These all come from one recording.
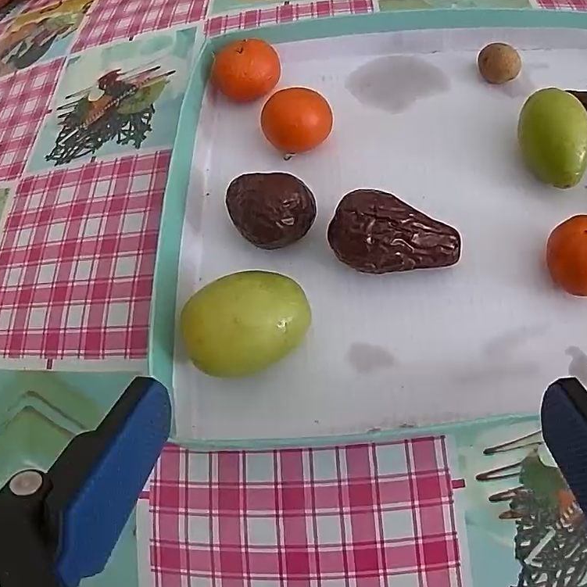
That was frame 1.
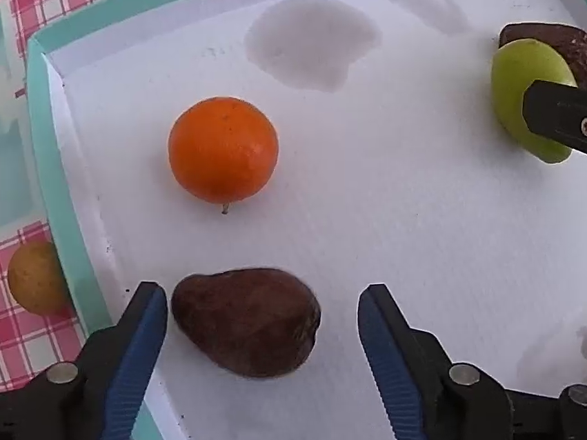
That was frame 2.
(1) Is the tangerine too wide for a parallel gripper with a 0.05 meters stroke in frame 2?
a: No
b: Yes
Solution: a
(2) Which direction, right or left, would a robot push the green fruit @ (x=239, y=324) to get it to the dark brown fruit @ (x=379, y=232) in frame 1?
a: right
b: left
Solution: a
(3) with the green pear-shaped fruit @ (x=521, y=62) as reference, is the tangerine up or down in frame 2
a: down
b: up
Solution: a
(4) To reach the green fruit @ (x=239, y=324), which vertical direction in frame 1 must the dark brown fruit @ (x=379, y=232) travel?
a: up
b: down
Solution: b
